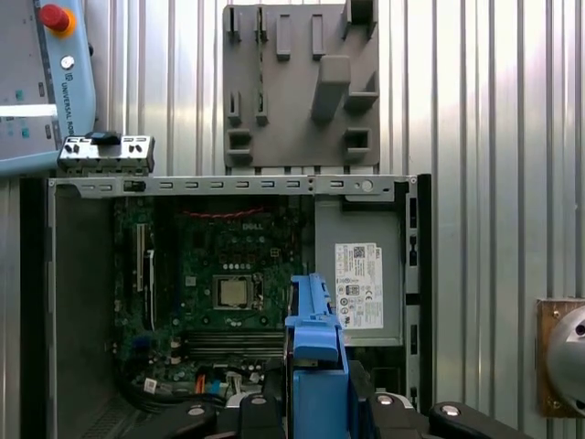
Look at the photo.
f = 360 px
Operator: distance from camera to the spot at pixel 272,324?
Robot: Around 0.47 metres.
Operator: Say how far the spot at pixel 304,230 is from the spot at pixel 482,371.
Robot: Around 0.31 metres.
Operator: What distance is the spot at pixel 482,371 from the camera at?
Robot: Around 0.49 metres.
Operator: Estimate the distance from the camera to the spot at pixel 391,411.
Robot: Around 0.10 metres.
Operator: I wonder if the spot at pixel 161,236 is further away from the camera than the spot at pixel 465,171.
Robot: No.
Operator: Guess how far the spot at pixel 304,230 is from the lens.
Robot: Around 0.47 metres.
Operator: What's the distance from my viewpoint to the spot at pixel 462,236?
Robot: Around 0.49 metres.
